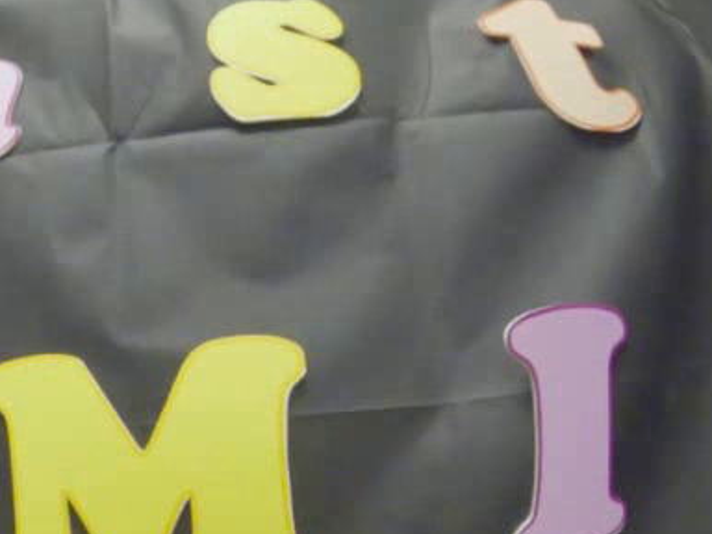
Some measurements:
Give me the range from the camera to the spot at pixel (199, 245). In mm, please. 692 mm
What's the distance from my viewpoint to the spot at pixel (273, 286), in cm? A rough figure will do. 68 cm
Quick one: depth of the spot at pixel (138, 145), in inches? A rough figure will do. 29 in
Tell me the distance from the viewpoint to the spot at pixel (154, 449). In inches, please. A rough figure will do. 22 in
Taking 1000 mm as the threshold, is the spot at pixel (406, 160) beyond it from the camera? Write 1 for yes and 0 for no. 0
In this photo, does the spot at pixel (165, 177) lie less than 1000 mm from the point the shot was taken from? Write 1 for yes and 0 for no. 1
